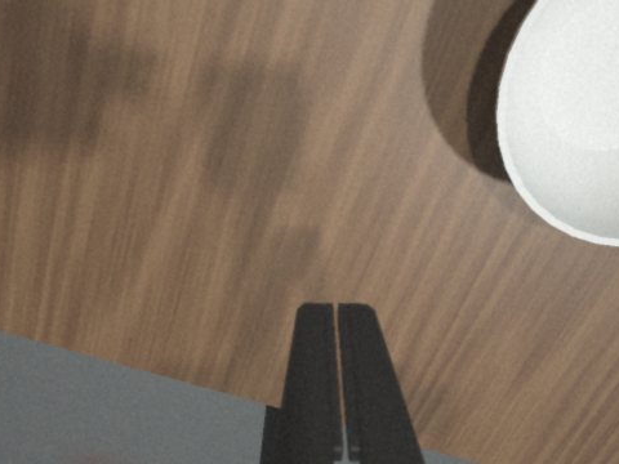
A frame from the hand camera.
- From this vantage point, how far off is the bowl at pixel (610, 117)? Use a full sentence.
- In camera coordinates, the bowl at pixel (610, 117) has a depth of 0.243 m.
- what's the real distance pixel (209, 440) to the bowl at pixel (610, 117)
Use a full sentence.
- Pixel (209, 440) and the bowl at pixel (610, 117) sit about 1.415 m from each other.
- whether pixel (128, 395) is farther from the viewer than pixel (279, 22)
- Yes
